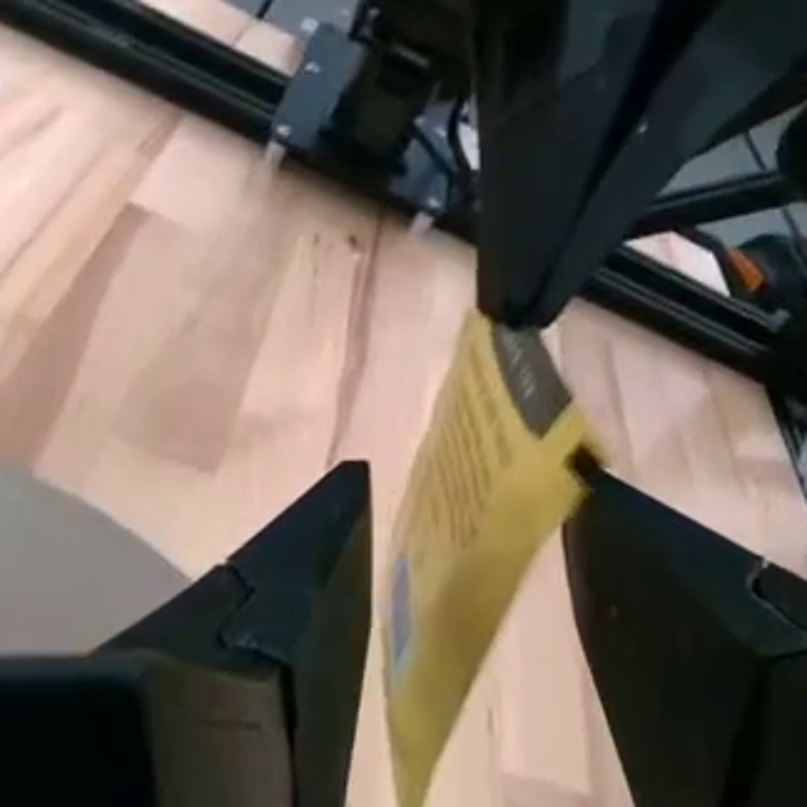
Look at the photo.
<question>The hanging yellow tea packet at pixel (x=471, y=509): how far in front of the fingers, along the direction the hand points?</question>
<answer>1 cm</answer>
